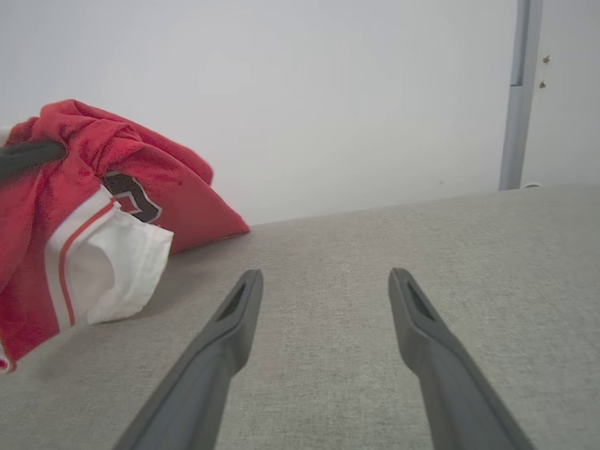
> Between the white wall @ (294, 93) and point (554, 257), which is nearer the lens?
point (554, 257)
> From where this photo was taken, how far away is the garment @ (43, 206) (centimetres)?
~22.5 cm
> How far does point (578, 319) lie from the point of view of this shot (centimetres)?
~19.4 cm
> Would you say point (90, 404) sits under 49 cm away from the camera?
yep
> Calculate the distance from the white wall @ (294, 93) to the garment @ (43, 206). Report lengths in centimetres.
~38.5 cm
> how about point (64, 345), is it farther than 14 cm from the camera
yep
